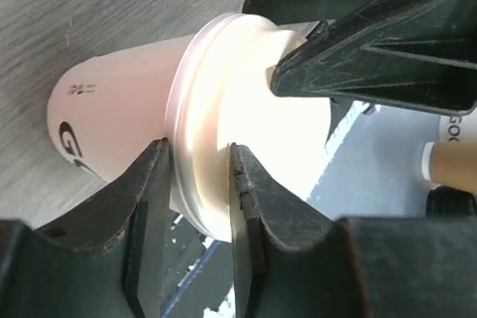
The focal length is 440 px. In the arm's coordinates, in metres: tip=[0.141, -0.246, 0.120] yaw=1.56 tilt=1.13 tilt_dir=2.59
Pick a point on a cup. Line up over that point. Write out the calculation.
Cup: pixel (178, 89)
Going straight down, the gripper lands at: (96, 138)
Offset right in the picture ≈ -0.011 m (measured parallel to the ground, though from here the point appears right of the landing spot)
Offset up in the picture ≈ 0.020 m
Picture right, in the arm's axes = (cos(yaw), sin(yaw)) = (cos(1.56), sin(1.56)) = (0.011, 1.000)
Picture up, in the arm's axes = (-sin(yaw), cos(yaw)) = (-1.000, 0.011)
Move = offset right × picture right + offset up × picture up = -0.011 × (0.011, 1.000) + 0.020 × (-1.000, 0.011) = (-0.020, -0.011) m
New position = tip + move = (0.141, -0.246) + (-0.020, -0.011) = (0.121, -0.257) m
Length of the move = √((-0.020)² + (-0.011)²) = 0.023 m
Lined up before the move (within 0.02 m)? 0.023 ≥ 0.02, so no
